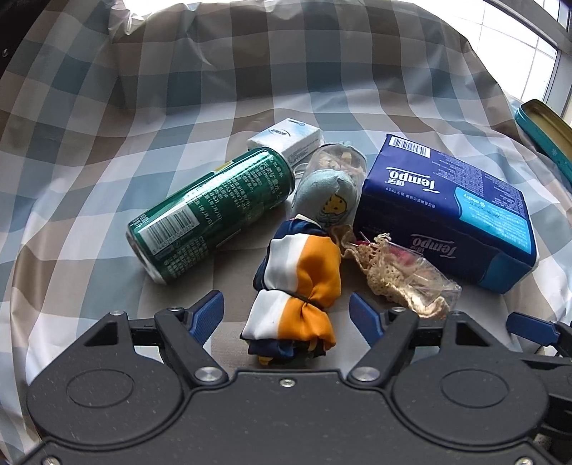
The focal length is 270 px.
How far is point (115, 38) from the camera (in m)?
0.287
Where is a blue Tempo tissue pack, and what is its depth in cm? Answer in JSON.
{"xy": [435, 204], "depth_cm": 16.7}
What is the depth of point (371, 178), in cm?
18.3
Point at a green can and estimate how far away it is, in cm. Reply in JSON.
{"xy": [179, 231], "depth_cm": 17.1}
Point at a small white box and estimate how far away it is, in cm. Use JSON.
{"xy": [292, 137], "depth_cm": 27.5}
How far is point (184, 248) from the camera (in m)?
0.175
